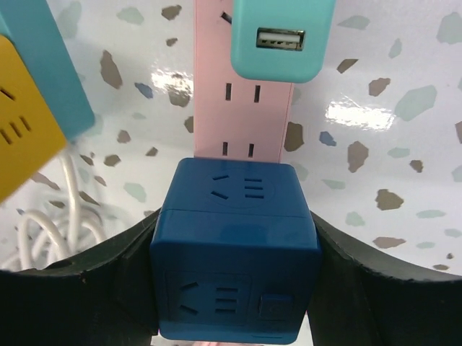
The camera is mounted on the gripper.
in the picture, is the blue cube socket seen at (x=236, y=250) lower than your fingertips Yes.
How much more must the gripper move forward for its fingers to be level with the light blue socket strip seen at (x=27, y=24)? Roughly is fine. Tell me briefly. Around 61 mm forward.
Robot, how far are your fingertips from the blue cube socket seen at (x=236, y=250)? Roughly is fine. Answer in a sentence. That's about 55 mm.
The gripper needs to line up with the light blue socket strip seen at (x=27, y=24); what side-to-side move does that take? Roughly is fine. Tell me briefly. Just about 99 mm left.
